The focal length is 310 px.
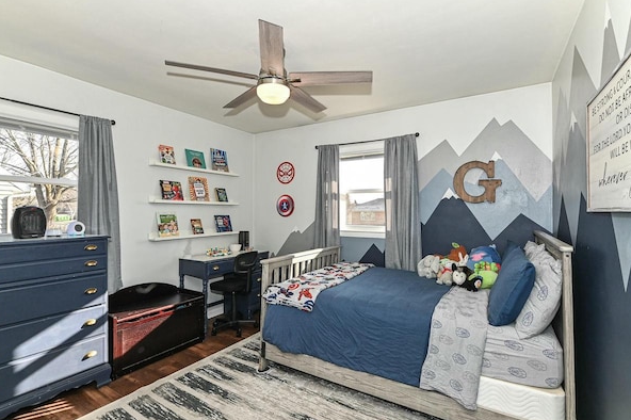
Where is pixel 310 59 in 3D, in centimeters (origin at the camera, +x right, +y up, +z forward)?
(-4, 117, 246)

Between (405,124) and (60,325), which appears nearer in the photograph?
(60,325)

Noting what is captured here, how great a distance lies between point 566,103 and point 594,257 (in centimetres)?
125

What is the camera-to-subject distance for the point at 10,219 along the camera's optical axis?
2500mm

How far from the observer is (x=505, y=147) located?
10.2 feet

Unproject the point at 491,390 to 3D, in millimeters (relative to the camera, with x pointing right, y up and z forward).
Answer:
(998, -1024, 1779)

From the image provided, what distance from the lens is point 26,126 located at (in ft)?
8.52

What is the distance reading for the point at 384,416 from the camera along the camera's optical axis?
2050mm

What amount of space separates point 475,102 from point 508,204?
1.08m

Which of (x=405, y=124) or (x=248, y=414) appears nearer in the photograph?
(x=248, y=414)

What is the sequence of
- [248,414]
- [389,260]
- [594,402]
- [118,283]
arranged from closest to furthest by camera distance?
[594,402]
[248,414]
[118,283]
[389,260]

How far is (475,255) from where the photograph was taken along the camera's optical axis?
9.32ft

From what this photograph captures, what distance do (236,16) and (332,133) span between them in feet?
7.50

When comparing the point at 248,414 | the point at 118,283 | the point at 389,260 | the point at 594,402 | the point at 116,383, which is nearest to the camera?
the point at 594,402

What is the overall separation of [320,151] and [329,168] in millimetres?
281

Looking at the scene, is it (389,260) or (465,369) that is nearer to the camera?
(465,369)

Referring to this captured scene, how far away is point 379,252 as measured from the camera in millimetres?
3743

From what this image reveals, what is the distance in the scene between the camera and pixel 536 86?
2966 millimetres

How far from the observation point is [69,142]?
9.39 feet

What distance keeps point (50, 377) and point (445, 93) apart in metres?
4.03

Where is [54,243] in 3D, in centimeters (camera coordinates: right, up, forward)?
(-185, -24, 222)

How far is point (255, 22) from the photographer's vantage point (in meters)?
1.99

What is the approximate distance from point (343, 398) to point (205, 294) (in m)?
1.80
